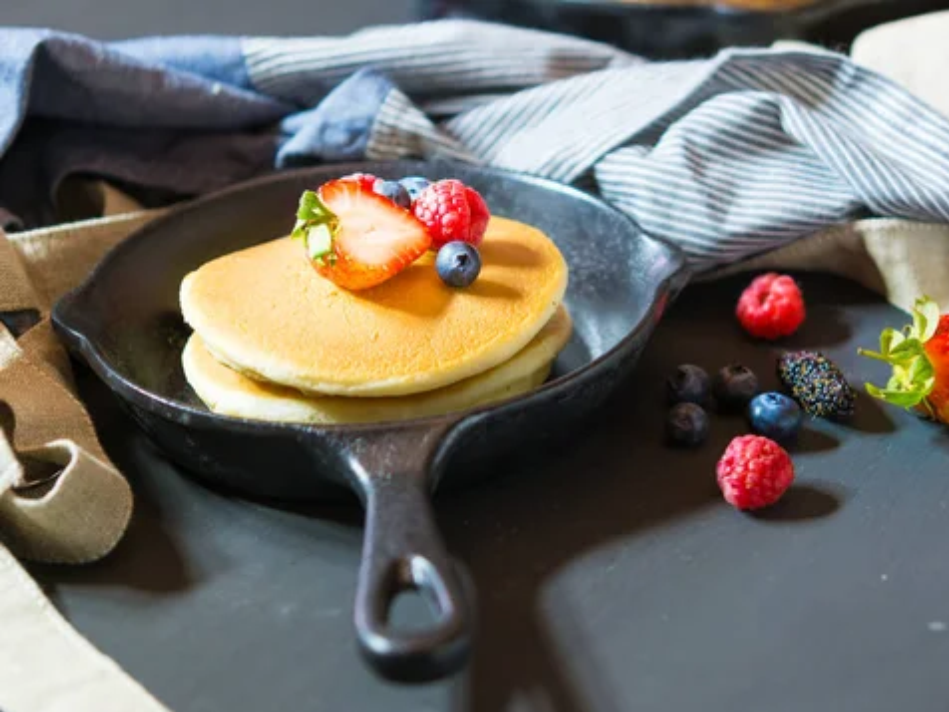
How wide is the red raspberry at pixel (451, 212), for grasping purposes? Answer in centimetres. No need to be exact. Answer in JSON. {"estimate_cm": 2}
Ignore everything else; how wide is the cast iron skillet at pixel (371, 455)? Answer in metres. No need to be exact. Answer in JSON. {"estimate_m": 0.15}
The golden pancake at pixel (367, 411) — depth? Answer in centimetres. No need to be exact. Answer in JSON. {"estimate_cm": 52}
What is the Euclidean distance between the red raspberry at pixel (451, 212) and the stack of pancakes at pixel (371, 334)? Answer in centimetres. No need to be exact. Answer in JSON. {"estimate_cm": 5}
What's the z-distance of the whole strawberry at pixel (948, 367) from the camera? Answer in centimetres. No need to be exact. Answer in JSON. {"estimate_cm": 55}
